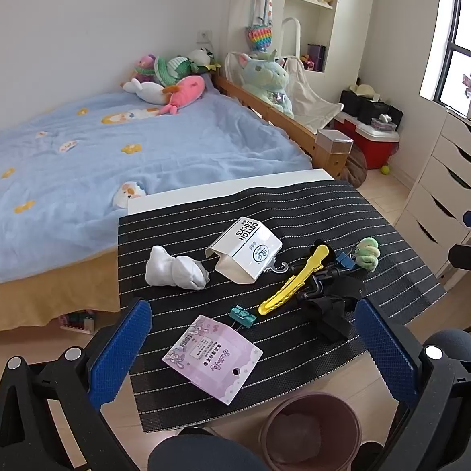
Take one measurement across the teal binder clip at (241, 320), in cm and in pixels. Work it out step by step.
Physical span ≈ 2.6 cm
Opposite edges: (229, 313), (251, 326)
Span in pixels = sqrt((251 - 229)^2 + (326 - 313)^2) = 26 px
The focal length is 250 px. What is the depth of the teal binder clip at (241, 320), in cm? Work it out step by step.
Depth = focal length * physical span / span in pixels = 250 * 2.6 / 26 = 25.0 cm
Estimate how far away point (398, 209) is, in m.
1.30
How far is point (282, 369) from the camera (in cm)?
21.6
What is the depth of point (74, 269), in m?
0.42
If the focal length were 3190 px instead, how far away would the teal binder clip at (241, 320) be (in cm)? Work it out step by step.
Depth = focal length * physical span / span in pixels = 3190 * 2.6 / 26 = 319.0 cm
